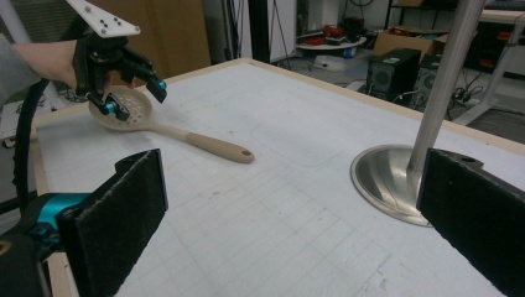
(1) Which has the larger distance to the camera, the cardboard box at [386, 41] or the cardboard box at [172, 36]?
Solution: The cardboard box at [386, 41].
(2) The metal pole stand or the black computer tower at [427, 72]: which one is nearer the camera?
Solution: The nearer one is the metal pole stand.
